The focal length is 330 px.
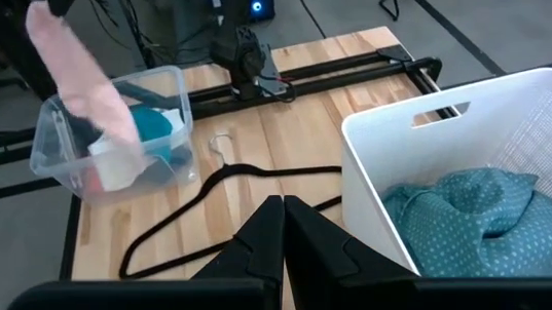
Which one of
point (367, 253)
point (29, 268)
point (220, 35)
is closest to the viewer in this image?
point (367, 253)

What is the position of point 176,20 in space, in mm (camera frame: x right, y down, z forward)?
(-626, -848, 2052)

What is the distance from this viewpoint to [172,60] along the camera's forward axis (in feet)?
6.004

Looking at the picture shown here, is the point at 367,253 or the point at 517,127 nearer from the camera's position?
the point at 367,253

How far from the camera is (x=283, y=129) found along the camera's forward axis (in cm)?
69.1

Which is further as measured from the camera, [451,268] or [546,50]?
[546,50]

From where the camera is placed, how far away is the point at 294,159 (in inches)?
25.24

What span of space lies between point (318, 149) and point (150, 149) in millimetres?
314

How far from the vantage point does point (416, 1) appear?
2.348 meters

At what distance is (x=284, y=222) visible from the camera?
8.6cm

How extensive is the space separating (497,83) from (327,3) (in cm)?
223.5

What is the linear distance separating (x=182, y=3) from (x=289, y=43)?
2.500 feet

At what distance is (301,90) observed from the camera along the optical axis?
0.734 meters

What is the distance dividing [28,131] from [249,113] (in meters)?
0.497

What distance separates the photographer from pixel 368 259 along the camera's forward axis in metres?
0.066

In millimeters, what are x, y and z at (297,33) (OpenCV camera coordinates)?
(142, -811, 2225)

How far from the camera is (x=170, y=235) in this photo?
1.833 feet
